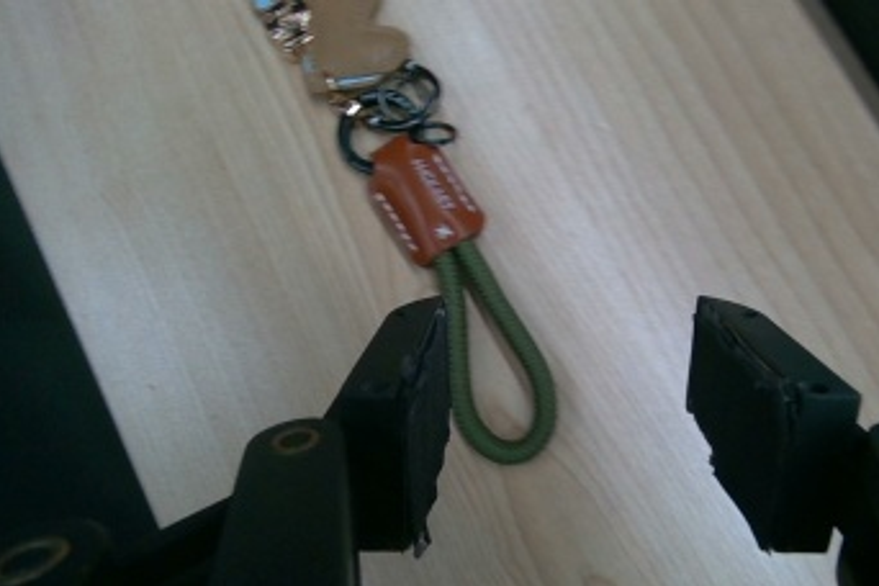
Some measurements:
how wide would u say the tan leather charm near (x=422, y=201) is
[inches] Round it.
roughly 1 in
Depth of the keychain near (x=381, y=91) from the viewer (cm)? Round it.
It's about 18 cm away.
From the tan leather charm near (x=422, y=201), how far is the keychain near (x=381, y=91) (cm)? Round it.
~4 cm
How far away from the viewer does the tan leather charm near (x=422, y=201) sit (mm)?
Looks like 165 mm.
